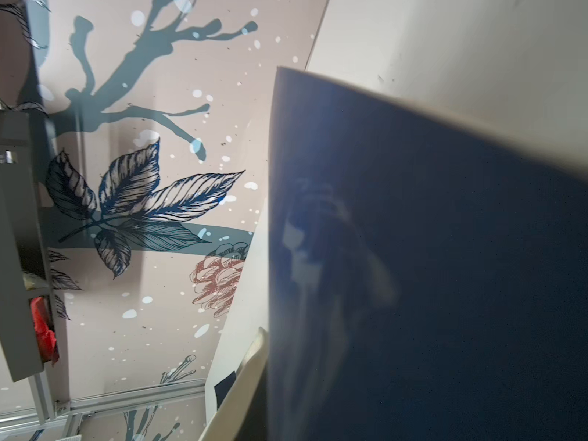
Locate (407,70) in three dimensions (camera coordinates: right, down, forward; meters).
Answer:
(0.103, -0.128, 0.225)

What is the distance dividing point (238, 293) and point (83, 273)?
1.102 feet

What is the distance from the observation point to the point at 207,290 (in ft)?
2.226

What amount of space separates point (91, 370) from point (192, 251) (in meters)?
0.474

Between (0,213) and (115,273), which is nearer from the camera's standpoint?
(0,213)

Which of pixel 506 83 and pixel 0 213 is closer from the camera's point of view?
pixel 506 83

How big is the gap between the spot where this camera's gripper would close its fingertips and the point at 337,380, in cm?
4.0

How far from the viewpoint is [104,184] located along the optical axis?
18.03 inches

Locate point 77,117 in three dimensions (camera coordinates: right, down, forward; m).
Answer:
(-0.344, -0.152, 0.391)

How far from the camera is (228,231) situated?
595mm

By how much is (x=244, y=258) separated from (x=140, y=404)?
2.001 ft

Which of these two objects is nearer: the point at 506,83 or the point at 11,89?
the point at 506,83

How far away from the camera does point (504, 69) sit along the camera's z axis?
0.157 m

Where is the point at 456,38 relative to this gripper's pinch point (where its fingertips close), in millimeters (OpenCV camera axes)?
(123, -179, 91)

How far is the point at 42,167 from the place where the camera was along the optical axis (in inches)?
16.20

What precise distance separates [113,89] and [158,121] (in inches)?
2.82

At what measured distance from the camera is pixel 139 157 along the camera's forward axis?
45.1cm

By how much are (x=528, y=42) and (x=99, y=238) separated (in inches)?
26.30

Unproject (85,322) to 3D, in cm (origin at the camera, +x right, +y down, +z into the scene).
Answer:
(-51.5, 23.4, 61.2)

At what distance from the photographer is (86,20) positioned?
0.333m

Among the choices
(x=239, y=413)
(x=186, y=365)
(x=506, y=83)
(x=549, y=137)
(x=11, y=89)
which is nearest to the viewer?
(x=239, y=413)

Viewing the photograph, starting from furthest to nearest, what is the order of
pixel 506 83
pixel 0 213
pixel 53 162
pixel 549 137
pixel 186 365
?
pixel 186 365, pixel 53 162, pixel 0 213, pixel 506 83, pixel 549 137

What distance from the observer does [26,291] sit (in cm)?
34.4

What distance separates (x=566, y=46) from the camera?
13.2 centimetres

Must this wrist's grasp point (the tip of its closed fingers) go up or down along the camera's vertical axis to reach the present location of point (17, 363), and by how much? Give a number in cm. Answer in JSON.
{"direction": "down", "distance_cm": 16.3}

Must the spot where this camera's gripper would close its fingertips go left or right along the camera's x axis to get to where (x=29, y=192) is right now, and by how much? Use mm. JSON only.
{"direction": "left", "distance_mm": 311}

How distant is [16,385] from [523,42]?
1093 millimetres
